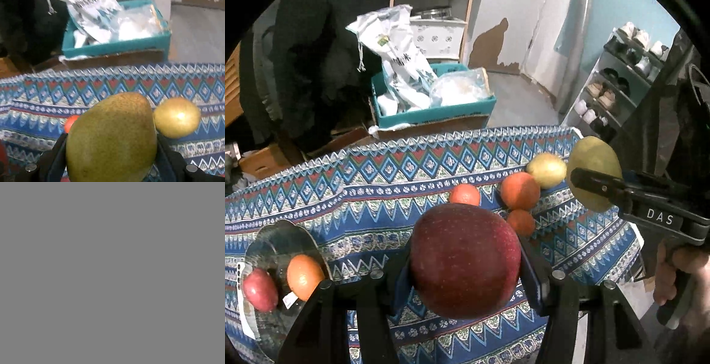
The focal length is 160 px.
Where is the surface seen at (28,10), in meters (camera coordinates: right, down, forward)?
(-0.334, -0.326, 0.514)

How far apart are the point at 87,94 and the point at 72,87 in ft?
0.130

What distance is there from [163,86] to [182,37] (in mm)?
835

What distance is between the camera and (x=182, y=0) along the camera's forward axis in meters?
1.262

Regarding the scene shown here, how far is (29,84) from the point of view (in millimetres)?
353

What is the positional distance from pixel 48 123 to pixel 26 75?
0.159 meters

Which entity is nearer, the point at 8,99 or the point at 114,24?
the point at 8,99

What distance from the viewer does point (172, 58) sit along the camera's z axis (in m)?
0.864

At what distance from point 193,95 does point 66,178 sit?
292 millimetres

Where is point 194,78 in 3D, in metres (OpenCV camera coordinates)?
(0.175, -0.028, 0.306)

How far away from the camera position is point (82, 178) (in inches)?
3.11

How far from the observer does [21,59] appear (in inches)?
33.38

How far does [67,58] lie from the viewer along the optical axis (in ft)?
1.620

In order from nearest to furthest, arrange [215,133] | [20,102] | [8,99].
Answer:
[215,133], [20,102], [8,99]

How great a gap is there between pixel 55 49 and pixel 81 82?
624 mm

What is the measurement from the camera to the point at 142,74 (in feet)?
1.074

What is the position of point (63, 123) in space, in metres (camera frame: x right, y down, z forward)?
(-0.098, 0.065, 0.305)

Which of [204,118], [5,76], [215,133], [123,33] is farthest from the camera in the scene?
[5,76]

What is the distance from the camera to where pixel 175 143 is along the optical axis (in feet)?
0.834

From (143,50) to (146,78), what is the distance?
0.599ft

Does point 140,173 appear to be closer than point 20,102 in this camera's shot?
Yes

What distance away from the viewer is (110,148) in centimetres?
7.8

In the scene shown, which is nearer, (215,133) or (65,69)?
(215,133)
